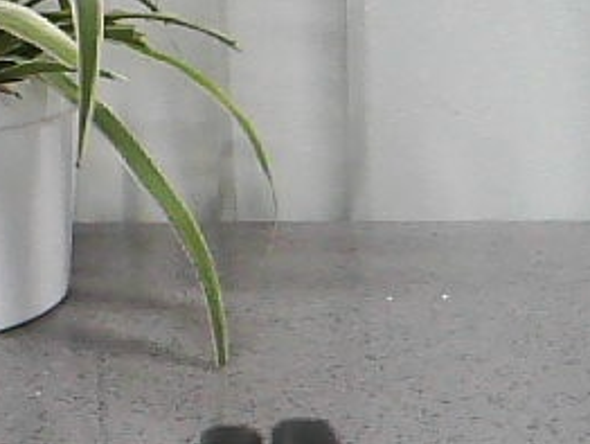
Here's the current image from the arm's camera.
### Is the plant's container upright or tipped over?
The plant's container is standing upright.

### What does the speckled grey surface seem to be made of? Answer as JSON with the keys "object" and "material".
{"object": "speckled grey surface", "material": "stone or a stone-like composite"}

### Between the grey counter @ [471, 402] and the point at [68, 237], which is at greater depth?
the point at [68, 237]

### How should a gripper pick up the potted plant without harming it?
Grip the pot, not the leaves, and keep it level.

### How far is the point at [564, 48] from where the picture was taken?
72 centimeters

